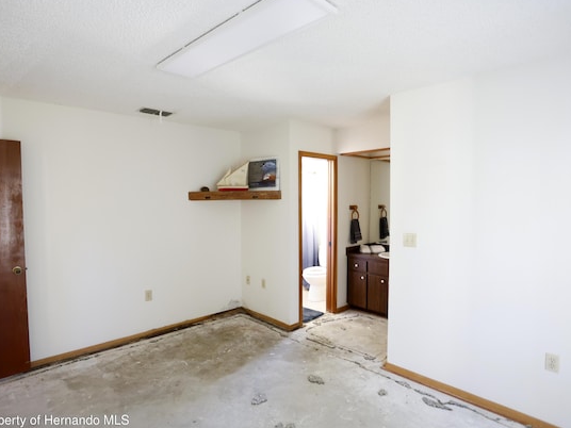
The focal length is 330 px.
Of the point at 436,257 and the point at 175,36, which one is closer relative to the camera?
the point at 175,36

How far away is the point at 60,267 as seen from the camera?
2944 mm

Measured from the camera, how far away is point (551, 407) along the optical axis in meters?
2.11

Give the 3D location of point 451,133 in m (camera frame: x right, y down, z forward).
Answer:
(1.23, -0.60, 2.48)

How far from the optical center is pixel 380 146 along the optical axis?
3.71m

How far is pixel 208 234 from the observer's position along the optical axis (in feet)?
13.2

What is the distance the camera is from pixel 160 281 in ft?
11.8

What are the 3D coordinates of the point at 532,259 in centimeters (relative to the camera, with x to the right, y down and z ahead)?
(159, 29, 217)

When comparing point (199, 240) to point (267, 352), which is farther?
point (199, 240)

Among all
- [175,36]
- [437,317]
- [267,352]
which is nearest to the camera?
[175,36]

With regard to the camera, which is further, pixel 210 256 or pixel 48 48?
pixel 210 256

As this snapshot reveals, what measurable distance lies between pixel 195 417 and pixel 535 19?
9.83ft

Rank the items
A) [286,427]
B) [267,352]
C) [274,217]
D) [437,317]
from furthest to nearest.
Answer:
[274,217] > [267,352] > [437,317] > [286,427]

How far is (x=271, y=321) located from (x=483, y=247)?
2427mm

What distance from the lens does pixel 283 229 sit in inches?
145

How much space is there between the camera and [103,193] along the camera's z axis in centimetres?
318

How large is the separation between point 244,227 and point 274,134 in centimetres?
127

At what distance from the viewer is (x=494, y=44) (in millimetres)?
1884

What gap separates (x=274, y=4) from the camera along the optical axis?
142cm

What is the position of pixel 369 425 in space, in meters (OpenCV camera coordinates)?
(0.54, 1.37, 2.14)

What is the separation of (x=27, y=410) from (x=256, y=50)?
2.84m

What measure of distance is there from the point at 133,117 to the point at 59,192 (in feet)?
3.37

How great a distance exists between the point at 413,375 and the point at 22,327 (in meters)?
3.24
